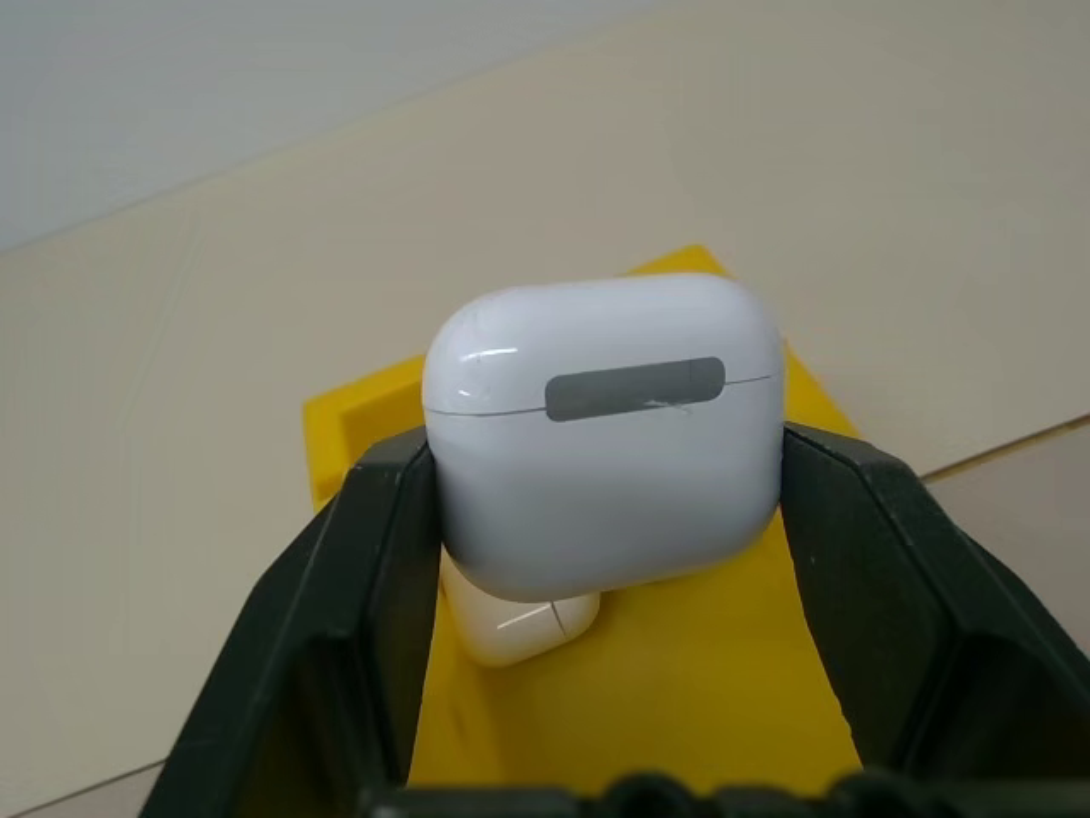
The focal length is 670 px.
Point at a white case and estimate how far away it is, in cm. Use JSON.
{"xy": [598, 426], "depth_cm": 8.5}
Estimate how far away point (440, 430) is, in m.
0.085
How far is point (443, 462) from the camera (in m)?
0.087
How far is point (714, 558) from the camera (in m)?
0.093
